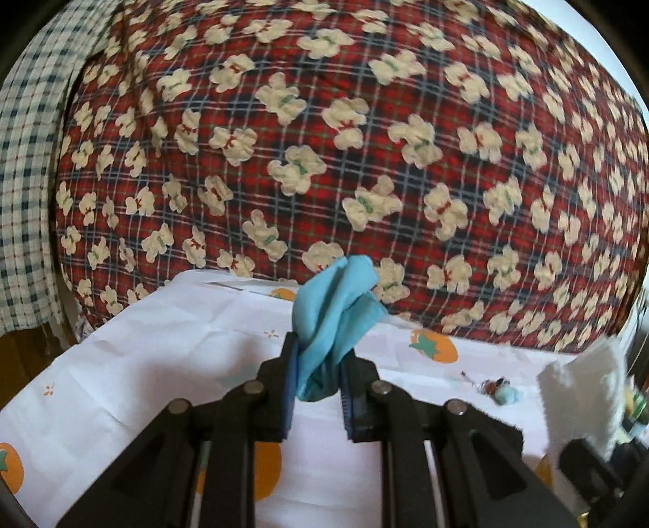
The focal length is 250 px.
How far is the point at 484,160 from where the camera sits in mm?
262

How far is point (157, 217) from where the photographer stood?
0.402 metres

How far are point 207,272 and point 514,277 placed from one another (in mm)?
529

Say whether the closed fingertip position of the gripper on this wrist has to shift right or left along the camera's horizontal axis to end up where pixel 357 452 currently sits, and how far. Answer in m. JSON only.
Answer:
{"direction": "right", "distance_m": 0.033}

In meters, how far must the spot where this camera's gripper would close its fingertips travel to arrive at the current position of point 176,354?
0.182

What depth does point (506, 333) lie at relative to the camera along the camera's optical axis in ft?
1.213

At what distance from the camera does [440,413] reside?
6.8 centimetres

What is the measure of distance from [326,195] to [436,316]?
256 mm

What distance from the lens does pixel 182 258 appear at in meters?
0.426

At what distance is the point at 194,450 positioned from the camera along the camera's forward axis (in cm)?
5.7

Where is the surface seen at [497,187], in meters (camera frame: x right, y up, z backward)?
(0.261, 0.132, -0.272)

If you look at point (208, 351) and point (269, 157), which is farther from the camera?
point (269, 157)

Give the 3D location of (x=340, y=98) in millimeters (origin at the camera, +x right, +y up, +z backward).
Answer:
(31, 236, -263)

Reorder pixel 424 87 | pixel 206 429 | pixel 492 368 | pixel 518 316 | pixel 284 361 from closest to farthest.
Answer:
1. pixel 206 429
2. pixel 284 361
3. pixel 424 87
4. pixel 492 368
5. pixel 518 316

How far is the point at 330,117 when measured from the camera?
0.275 metres

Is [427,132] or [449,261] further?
[449,261]

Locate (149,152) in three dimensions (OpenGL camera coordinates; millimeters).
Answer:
(-331, 245, -358)

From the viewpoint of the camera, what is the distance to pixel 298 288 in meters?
0.394

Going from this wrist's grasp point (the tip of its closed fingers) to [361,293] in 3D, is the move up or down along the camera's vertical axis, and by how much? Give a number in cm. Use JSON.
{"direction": "up", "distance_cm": 2.8}

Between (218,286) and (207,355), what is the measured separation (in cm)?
16.2

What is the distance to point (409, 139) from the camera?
0.271 metres

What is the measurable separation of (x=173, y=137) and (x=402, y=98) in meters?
0.355

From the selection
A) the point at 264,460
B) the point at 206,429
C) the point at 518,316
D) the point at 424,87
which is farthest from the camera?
the point at 518,316

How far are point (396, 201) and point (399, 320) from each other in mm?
190

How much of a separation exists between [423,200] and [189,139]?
14.14 inches

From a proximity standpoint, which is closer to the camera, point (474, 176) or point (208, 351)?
point (208, 351)

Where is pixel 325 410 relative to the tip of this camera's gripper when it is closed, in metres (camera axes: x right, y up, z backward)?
(0.008, -0.088, -0.078)
